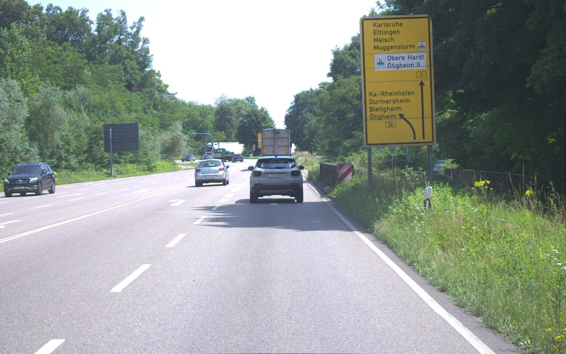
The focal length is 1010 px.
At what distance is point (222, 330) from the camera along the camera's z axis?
29.8ft

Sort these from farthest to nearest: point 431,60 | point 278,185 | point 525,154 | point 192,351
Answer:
1. point 525,154
2. point 278,185
3. point 431,60
4. point 192,351

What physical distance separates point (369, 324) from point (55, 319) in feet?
9.75

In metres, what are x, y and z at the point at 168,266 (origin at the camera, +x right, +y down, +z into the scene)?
(-1.59, 1.31, 14.27)

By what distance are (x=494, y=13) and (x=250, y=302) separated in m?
24.3

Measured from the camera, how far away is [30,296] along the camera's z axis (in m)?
11.3

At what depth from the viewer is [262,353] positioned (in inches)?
315

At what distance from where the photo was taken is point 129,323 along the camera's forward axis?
31.0 feet

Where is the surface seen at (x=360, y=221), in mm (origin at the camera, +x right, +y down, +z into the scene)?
(1870, 1123, 23663)

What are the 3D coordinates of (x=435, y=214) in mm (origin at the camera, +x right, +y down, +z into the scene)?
(2684, 703, 17572)

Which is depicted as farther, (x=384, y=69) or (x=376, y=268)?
(x=384, y=69)

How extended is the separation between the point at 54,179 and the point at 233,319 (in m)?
47.8

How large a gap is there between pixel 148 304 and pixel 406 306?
272cm

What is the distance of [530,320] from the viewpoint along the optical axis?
8.86 meters

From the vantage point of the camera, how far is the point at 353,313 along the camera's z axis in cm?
1009

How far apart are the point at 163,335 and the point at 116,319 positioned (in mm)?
1000

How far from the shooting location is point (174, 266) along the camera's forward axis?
46.9ft

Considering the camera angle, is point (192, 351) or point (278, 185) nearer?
point (192, 351)

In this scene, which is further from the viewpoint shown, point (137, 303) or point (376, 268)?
point (376, 268)

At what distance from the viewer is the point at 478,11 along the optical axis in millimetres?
28662

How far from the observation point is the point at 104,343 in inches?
335

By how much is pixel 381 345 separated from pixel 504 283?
105 inches

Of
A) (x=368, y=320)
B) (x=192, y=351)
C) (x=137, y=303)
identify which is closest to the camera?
(x=192, y=351)
